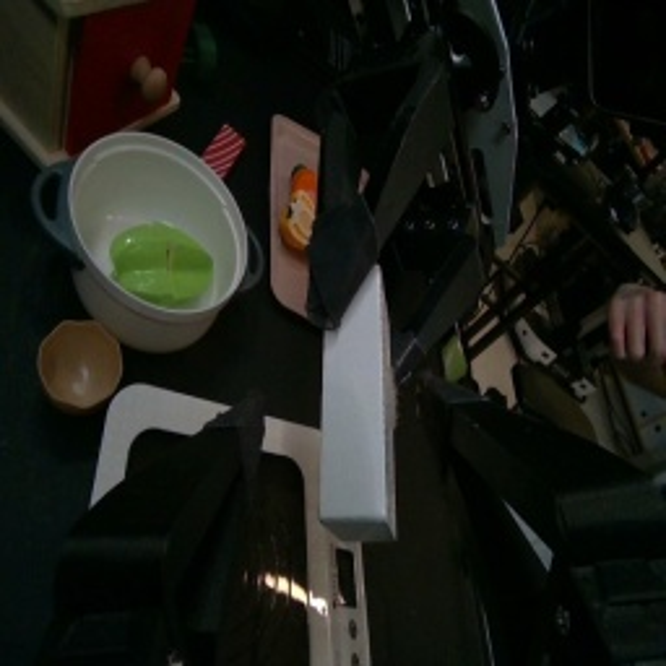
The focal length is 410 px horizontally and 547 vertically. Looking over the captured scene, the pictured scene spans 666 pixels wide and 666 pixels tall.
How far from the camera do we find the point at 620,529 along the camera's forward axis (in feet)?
0.235

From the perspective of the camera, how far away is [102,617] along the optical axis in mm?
69

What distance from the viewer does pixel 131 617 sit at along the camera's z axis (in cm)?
6.9

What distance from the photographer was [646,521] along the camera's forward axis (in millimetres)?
72

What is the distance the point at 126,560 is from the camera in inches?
2.75
